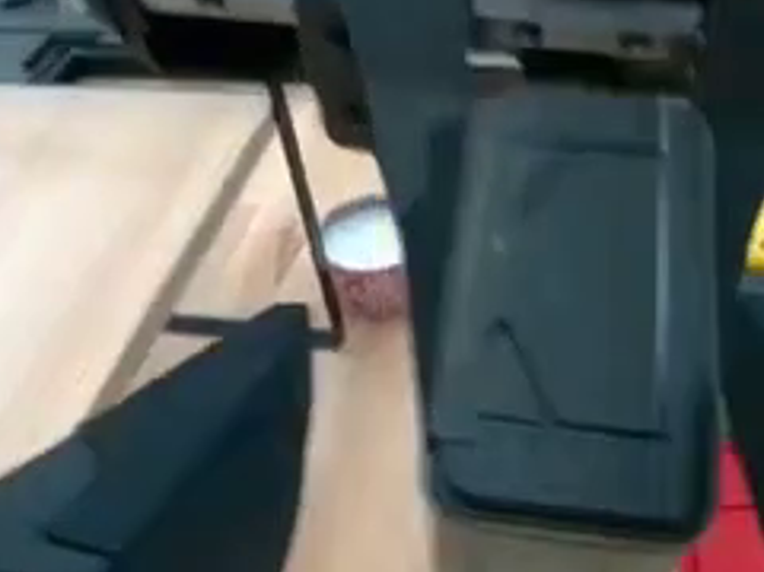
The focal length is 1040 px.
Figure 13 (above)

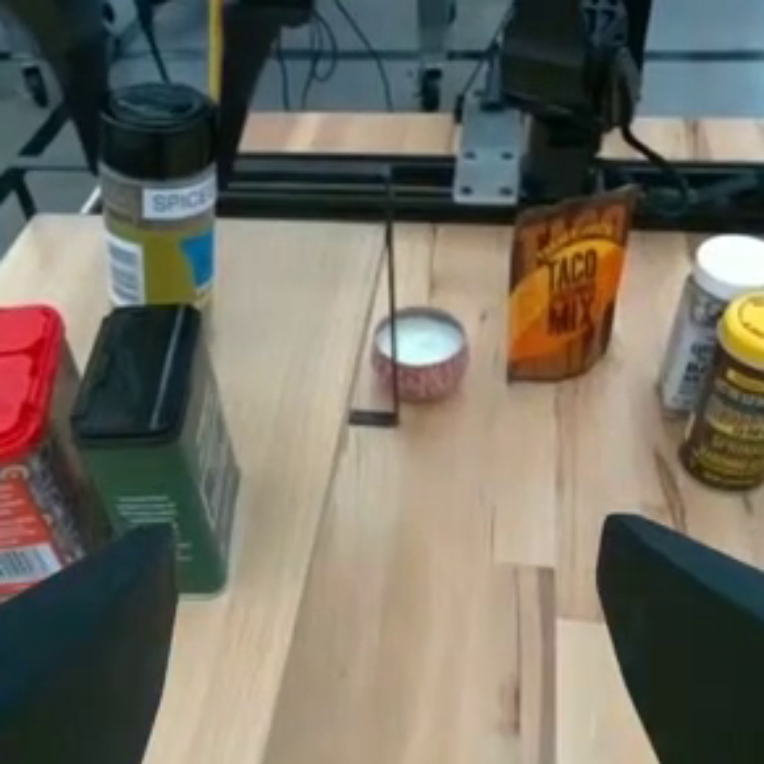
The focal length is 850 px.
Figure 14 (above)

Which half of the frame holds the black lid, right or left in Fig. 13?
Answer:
Right
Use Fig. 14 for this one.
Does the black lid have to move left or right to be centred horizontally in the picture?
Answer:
Right
